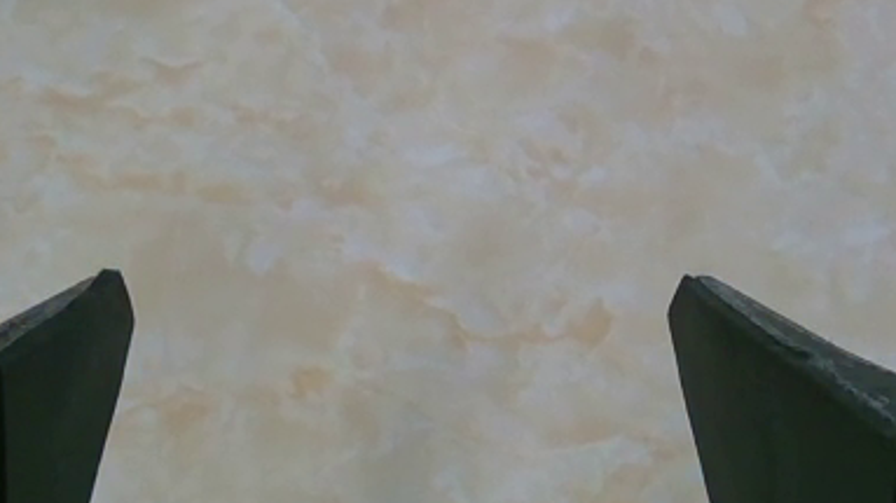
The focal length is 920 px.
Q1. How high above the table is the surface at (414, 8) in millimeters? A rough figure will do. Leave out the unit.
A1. 0

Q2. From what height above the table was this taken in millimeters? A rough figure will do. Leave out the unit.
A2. 349

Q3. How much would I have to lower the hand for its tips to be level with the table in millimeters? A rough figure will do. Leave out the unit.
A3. 207

